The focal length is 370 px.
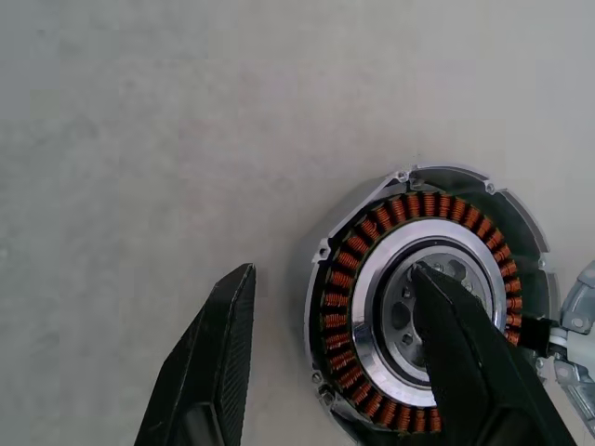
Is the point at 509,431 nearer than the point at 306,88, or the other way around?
the point at 509,431

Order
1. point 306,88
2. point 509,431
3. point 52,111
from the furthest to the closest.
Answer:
point 306,88, point 52,111, point 509,431

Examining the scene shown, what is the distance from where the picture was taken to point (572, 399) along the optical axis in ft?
0.375

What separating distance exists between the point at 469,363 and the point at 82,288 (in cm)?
10.0

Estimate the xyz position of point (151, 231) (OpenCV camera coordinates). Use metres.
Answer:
(-0.043, 0.003, 0.111)

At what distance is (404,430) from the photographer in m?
0.113

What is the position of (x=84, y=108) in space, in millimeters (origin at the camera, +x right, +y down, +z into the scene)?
(-63, -34, 109)

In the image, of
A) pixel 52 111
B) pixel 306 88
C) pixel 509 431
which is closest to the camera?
pixel 509 431

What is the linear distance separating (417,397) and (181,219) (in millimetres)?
92

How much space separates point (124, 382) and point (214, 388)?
0.183ft

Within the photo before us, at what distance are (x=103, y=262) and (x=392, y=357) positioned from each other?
9.1 centimetres

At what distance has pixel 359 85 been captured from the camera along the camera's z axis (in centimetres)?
14.1

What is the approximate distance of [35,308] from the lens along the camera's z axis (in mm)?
98

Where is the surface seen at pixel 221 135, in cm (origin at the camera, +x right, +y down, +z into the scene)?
(-2.4, -2.9, 12.2)

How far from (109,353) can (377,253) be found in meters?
0.084

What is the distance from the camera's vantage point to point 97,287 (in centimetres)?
10.4

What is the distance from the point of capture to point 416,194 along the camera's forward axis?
118 millimetres

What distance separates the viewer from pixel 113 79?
113mm

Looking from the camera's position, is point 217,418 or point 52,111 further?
point 52,111

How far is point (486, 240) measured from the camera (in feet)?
0.412

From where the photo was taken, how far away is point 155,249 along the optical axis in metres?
0.111

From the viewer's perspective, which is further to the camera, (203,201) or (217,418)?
(203,201)
